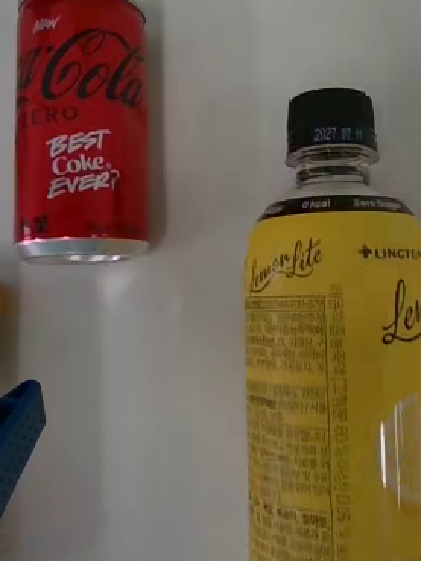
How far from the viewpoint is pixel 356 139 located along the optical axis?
18.8 cm

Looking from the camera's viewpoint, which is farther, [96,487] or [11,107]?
[11,107]

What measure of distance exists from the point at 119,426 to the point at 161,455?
23 millimetres

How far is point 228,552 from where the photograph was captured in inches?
9.82

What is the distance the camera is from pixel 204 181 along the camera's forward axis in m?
0.257

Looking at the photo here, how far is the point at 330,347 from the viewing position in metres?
0.171

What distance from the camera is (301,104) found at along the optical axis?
0.195m

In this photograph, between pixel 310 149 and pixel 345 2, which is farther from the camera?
pixel 345 2

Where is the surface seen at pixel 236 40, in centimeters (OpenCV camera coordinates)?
(1.1, -10.6, 25.3)

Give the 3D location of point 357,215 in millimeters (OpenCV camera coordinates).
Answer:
(44, -20, 175)

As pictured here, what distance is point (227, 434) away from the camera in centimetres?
25.1

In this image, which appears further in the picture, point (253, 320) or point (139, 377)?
point (139, 377)

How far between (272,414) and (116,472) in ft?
0.370

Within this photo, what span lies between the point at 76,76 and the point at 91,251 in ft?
0.216

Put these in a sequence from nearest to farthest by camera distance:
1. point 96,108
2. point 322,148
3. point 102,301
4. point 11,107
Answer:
1. point 322,148
2. point 96,108
3. point 102,301
4. point 11,107

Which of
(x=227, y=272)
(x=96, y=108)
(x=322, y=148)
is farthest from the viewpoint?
(x=227, y=272)

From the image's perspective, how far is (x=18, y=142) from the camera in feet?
0.756

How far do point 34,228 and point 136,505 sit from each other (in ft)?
0.410

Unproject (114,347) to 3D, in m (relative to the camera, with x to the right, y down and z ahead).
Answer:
(-0.041, 0.029, 0.270)

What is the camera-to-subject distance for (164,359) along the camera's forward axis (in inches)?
10.29

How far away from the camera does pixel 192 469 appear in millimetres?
256

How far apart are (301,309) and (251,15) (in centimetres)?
14.6

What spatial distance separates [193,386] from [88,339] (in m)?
0.054
